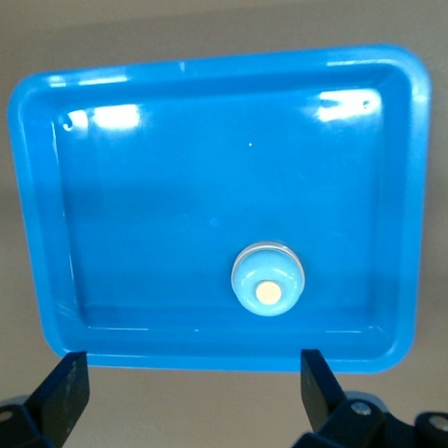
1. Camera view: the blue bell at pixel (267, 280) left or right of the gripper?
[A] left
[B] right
B
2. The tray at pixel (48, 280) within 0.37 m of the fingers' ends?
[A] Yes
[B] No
A
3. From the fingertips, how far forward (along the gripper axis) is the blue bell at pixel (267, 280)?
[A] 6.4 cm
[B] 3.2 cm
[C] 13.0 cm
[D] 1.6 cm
C
